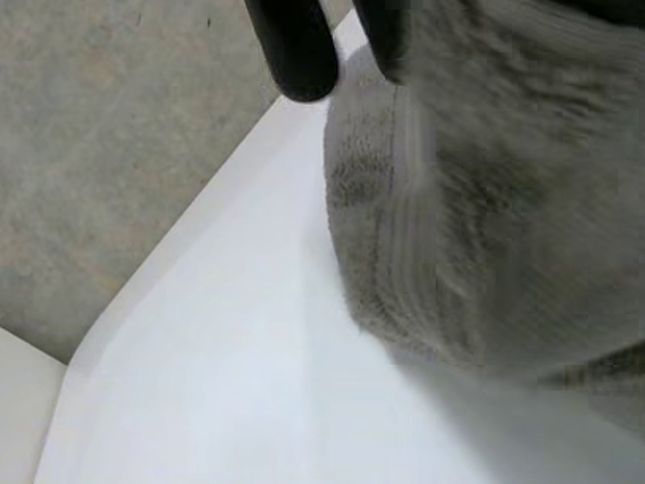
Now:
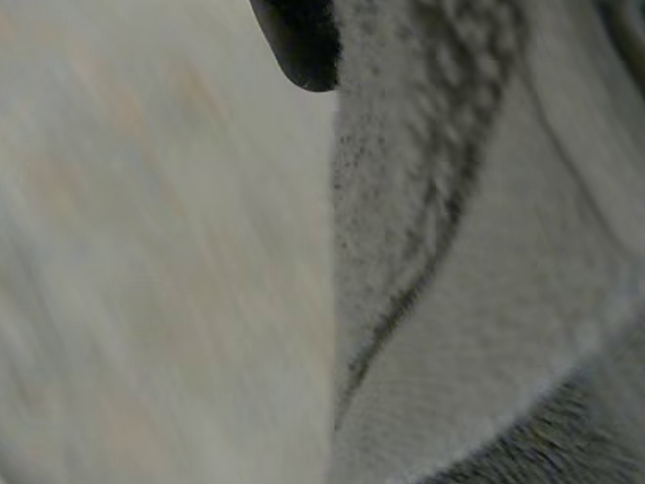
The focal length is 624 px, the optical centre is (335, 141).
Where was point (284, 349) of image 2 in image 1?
[63, 63]
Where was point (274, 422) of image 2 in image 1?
[72, 128]
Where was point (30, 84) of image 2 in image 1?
out of view
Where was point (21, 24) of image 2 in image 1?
out of view
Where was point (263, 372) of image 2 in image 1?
[49, 86]
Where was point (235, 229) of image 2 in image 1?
out of view
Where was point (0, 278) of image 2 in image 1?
out of view
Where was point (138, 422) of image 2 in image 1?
out of view
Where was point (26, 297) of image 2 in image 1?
out of view
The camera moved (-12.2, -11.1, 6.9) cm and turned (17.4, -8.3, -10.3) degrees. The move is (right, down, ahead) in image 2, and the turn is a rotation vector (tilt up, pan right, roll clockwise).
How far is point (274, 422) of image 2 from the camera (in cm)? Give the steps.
Same point in image 1: (72, 128)
Lens distortion: small
Corrected for the turn = (72, 128) rotated by (-17.4, 8.3, 10.3) degrees = (157, 278)
Parallax in y = 278 - 422 = -144 px
Pixels from centre = 278 - 141 = 137 px
Depth = (focal length * move down - pixels from centre * move ahead) / parallax = (624 * (-11.1) - 137 * 6.9) / (-144) = (-6926.4 - 945.3) / (-144) = -7871.7 / (-144) = 54.7 cm
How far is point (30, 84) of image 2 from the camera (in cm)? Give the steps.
Same point in image 1: out of view, so can't triangulate
Depth by eye ~ 53.7 cm
